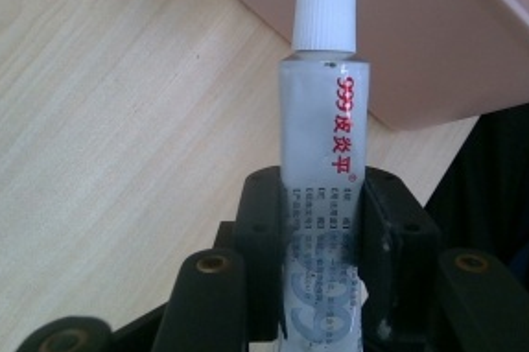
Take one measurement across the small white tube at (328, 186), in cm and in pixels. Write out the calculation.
True size ≈ 1.8 cm
Edge pixels: (284, 185), (359, 187)
Apparent size = √((359 - 284)² + (187 - 185)²) = 75 px
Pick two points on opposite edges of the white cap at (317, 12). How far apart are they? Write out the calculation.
True size ≈ 1.4 cm
Edge pixels: (295, 12), (354, 14)
Apparent size = √((354 - 295)² + (14 - 12)²) = 59 px
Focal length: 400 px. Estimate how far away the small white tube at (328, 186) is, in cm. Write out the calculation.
Distance = focal length · true size / apparent size = 400 · 1.8 / 75 = 9.6 cm
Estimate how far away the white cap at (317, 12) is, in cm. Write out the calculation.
Distance = focal length · true size / apparent size = 400 · 1.4 / 59 = 9.5 cm
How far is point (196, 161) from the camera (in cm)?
21.5
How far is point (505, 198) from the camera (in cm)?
34.5
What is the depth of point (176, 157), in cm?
21.3
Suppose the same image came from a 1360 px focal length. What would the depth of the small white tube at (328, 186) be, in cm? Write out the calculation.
Distance = focal length · true size / apparent size = 1360 · 1.8 / 75 = 32.6 cm
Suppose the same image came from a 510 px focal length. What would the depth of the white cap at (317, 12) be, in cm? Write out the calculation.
Distance = focal length · true size / apparent size = 510 · 1.4 / 59 = 12.1 cm
